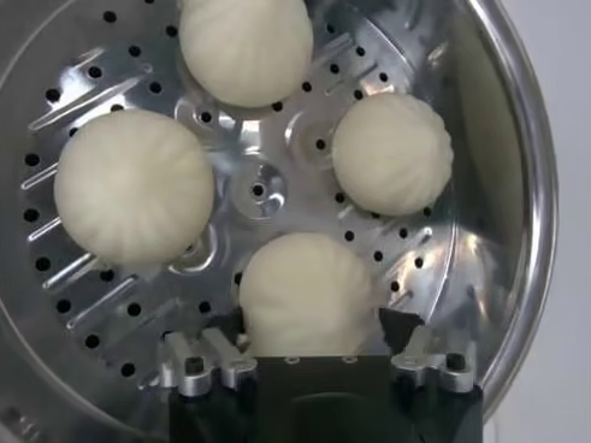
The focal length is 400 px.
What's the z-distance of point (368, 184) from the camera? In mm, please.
The camera is 232 mm from point (368, 184).
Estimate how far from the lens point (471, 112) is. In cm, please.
The camera is 24.6 cm from point (471, 112).
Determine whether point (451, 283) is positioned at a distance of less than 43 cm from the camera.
yes
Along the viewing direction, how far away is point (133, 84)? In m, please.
Roughly 0.220 m.
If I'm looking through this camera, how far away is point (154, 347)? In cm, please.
Estimated at 20.8 cm.
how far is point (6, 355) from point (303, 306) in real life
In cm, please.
Roughly 14.3 cm.
